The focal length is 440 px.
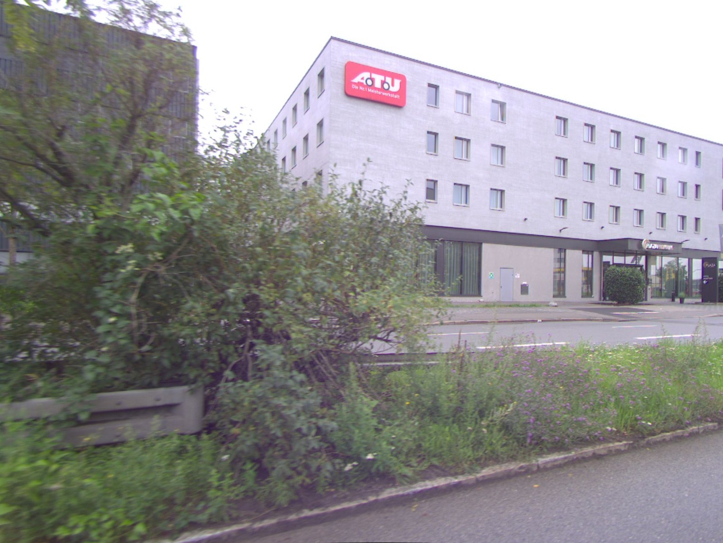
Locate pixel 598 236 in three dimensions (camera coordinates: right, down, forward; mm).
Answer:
(19981, -2835, 36653)

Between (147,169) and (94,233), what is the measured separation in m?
0.61

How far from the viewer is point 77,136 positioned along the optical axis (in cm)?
315

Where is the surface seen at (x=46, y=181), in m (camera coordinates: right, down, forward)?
(-2.73, -0.75, 4.02)

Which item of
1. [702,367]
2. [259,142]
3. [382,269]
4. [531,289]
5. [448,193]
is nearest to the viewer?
[259,142]

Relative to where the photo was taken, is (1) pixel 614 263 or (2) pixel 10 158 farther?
(1) pixel 614 263

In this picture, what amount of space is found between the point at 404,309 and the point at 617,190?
41538mm

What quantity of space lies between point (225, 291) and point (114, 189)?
1162 mm

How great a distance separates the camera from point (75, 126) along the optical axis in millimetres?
3465

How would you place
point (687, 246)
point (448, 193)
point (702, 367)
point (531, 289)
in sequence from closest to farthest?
point (702, 367)
point (448, 193)
point (531, 289)
point (687, 246)

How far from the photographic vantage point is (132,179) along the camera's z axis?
11.7ft

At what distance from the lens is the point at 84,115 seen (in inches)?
122

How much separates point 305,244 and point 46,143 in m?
1.88

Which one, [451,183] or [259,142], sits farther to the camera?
[451,183]

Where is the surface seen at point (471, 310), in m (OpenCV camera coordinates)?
(5.23, 1.78, 20.85)

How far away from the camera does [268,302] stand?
3.36m

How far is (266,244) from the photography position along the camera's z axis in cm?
356

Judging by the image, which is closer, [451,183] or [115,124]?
[115,124]

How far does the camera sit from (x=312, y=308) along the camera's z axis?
3430 millimetres

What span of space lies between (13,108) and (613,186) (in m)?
42.4

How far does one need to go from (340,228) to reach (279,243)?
1.81 ft

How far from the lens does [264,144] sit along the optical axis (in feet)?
13.5

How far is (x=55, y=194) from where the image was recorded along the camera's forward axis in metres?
3.52
